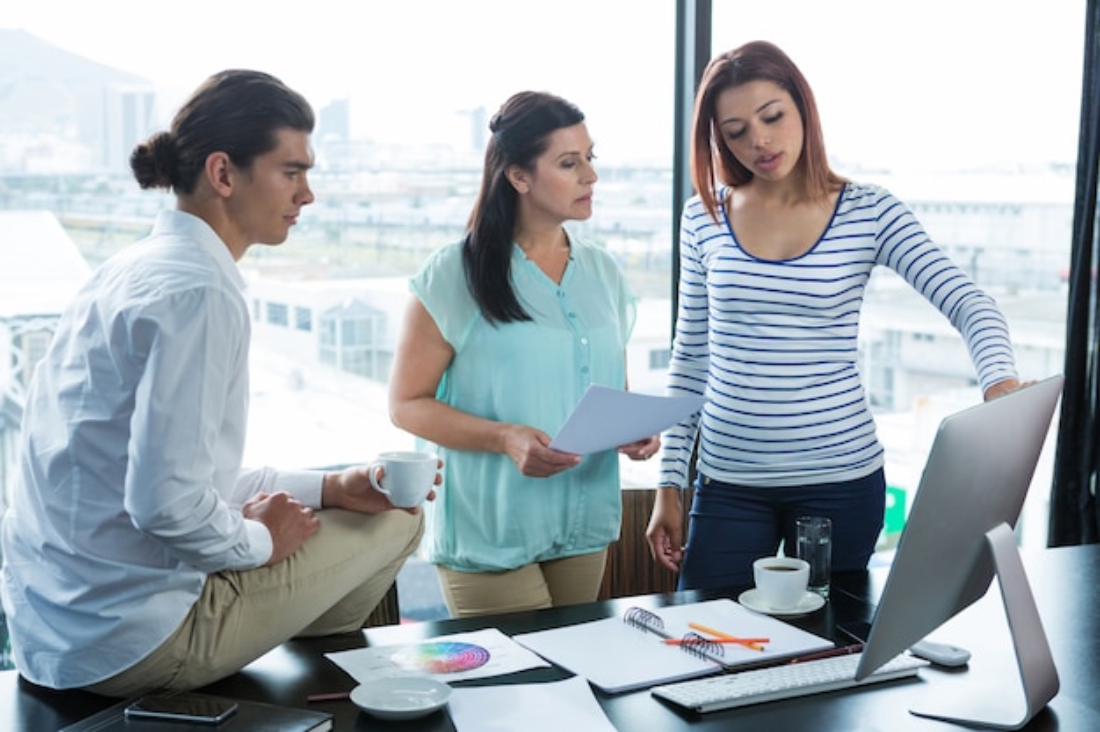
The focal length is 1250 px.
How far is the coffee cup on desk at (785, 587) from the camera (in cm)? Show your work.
Edge pixels: (753, 576), (810, 576)
Physical size across the line of sight ≈ 8.2 cm
Size in the image = 810 − 753 = 57 px
Depth = focal length × physical size ÷ size in the image = 1250 × 8.2 ÷ 57 = 179.8 cm
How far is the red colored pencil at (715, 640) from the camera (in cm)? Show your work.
Edge pixels: (663, 641), (770, 641)
Physical size across the line of sight ≈ 14.4 cm
Size in the image = 770 − 663 = 107 px
Depth = focal length × physical size ÷ size in the image = 1250 × 14.4 ÷ 107 = 168.2 cm
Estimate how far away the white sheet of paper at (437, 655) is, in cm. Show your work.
Edge pixels: (326, 654), (548, 665)
Physical size across the line of sight ≈ 28.4 cm
Size in the image = √((548 − 326)² + (665 − 654)²) = 222 px
Depth = focal length × physical size ÷ size in the image = 1250 × 28.4 ÷ 222 = 159.9 cm
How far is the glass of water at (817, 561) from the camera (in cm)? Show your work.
Edge pixels: (813, 516), (813, 592)
Physical size across the line of sight ≈ 11.4 cm
Size in the image = 592 − 516 = 76 px
Depth = focal length × physical size ÷ size in the image = 1250 × 11.4 ÷ 76 = 187.5 cm
